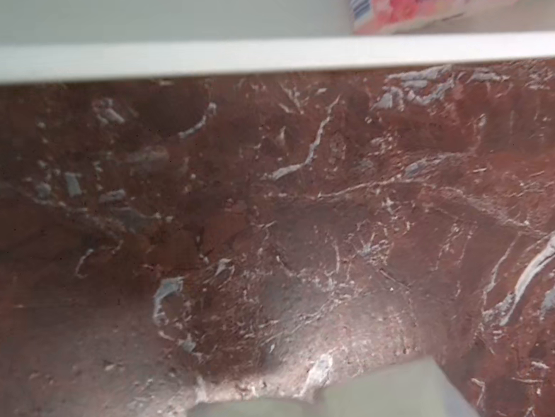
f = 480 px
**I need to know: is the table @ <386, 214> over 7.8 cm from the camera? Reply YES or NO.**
YES

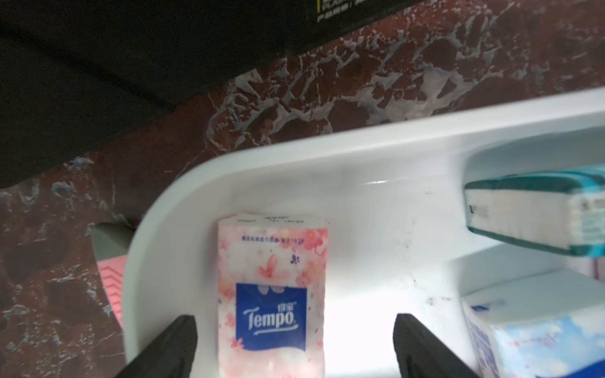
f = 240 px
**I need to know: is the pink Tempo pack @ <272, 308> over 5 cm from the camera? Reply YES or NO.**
YES

